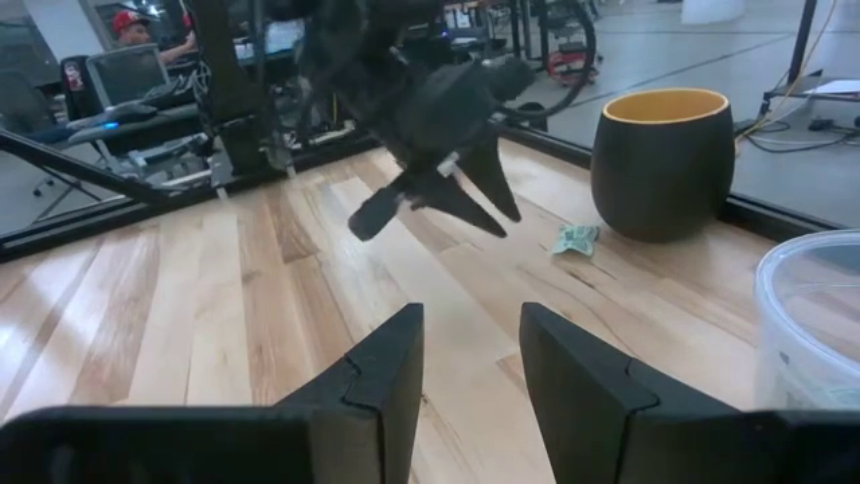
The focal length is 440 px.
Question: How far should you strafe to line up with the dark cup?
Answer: 154 millimetres to the right

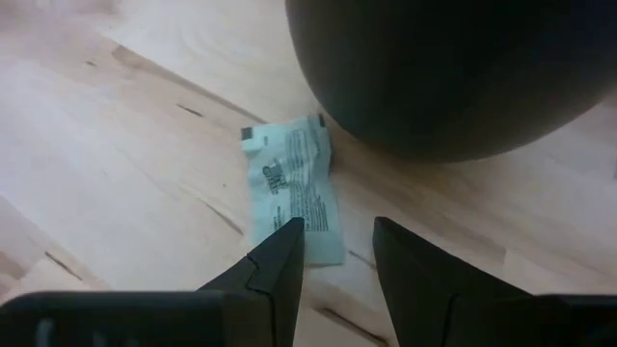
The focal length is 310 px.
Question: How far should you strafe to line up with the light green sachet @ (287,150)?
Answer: 20 millimetres to the left

